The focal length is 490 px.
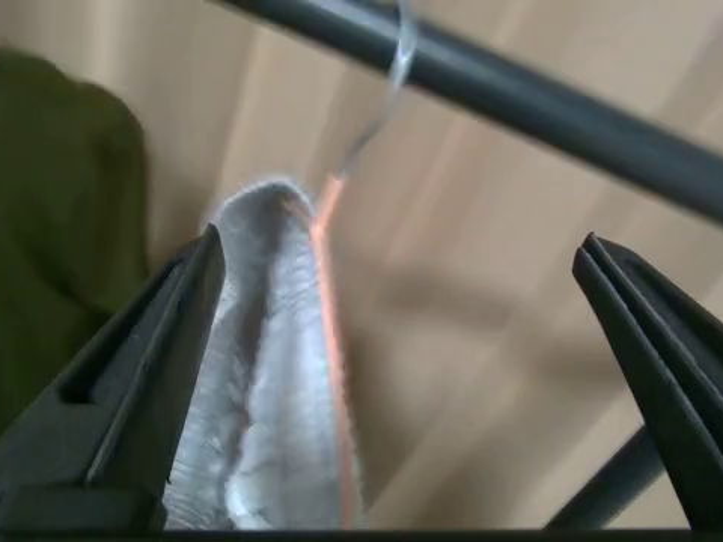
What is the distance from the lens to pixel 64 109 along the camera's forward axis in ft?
1.268

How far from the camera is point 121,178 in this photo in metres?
0.415

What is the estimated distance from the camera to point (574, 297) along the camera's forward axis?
48.0cm

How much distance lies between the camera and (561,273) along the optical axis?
460mm

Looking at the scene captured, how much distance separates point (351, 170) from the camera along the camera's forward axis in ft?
1.363

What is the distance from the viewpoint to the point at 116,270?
17.29 inches

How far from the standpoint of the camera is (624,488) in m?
0.255

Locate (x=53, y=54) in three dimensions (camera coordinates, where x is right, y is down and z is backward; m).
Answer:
(-0.248, -0.174, -0.393)

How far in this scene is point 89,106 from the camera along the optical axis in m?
0.390

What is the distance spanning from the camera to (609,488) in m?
0.261

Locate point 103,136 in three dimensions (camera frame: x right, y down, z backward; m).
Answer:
(-0.208, -0.109, -0.393)
